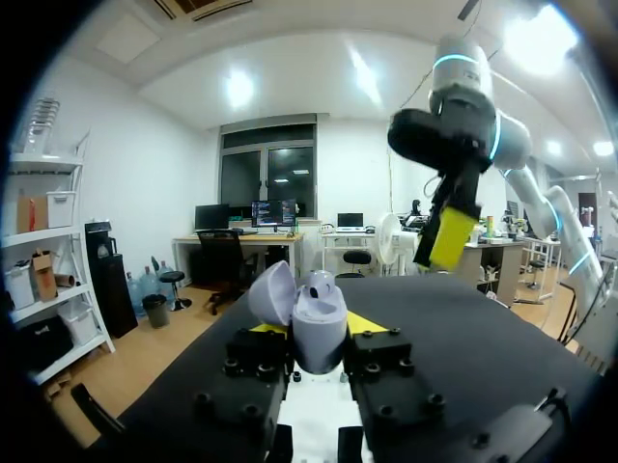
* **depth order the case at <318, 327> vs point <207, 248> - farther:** point <207, 248>
